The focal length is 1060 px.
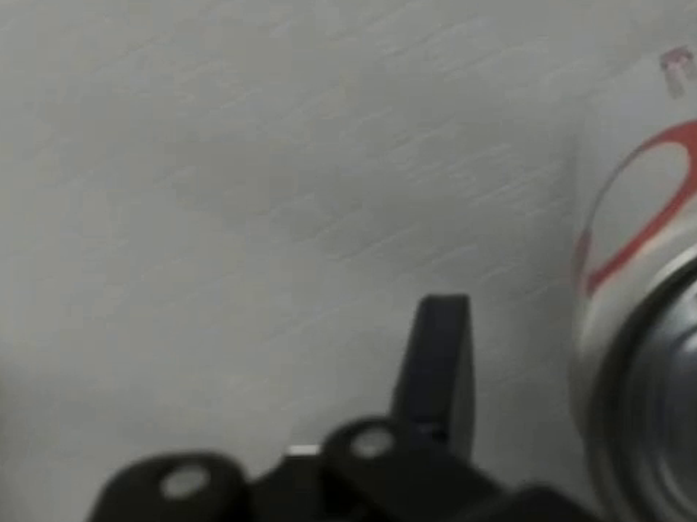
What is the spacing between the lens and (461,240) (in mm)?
223

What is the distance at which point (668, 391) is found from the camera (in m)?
0.115

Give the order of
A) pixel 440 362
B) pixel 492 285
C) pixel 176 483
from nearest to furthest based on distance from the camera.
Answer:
pixel 176 483, pixel 440 362, pixel 492 285

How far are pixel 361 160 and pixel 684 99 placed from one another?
0.274 feet

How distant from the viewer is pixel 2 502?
0.268m

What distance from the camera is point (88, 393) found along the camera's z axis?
0.253 m

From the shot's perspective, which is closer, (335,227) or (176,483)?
(176,483)

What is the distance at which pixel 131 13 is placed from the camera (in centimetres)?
21.8

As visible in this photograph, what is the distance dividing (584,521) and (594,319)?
0.033m

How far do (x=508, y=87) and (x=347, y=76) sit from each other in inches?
1.27

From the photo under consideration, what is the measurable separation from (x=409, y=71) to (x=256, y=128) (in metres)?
0.034

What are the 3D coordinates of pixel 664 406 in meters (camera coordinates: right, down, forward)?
(0.035, 0.016, 0.115)

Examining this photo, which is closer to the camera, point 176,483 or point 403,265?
point 176,483

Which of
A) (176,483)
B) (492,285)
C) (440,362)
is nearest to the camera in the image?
(176,483)

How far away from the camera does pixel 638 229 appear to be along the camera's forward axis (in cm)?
11.9

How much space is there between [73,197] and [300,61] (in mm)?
57

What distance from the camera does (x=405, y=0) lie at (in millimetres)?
207

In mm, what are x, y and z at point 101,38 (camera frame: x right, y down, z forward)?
(-48, -44, 221)

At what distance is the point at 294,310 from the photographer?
0.774 feet

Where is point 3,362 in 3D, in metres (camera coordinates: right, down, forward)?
(-0.074, 0.022, 0.254)

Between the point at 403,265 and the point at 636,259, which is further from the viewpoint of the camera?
the point at 403,265

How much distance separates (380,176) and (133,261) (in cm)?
5.7

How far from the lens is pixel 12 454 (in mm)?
263
